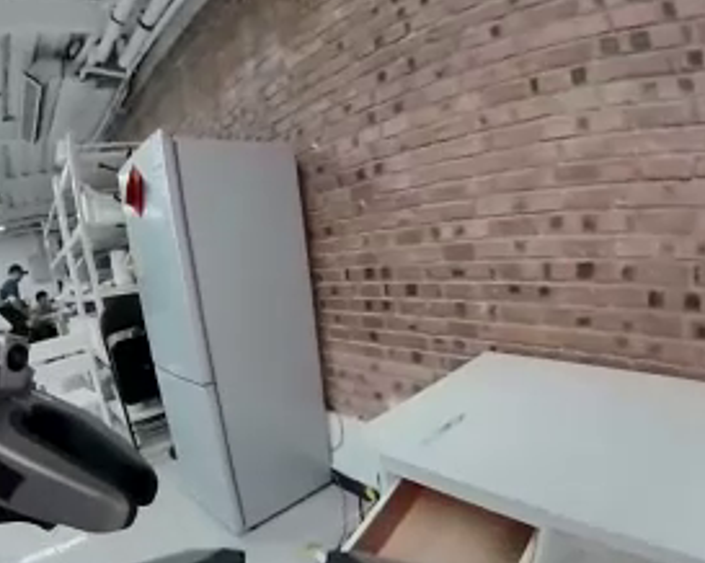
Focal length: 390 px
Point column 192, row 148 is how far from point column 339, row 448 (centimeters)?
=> 138.5 centimeters.
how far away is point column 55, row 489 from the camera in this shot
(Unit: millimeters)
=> 133 millimeters.
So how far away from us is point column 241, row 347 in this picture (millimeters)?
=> 1358 millimeters.
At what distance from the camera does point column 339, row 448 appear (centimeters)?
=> 168.3 centimeters.
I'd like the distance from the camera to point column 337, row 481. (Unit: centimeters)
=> 169.7 centimeters.
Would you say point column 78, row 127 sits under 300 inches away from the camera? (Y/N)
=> Y.
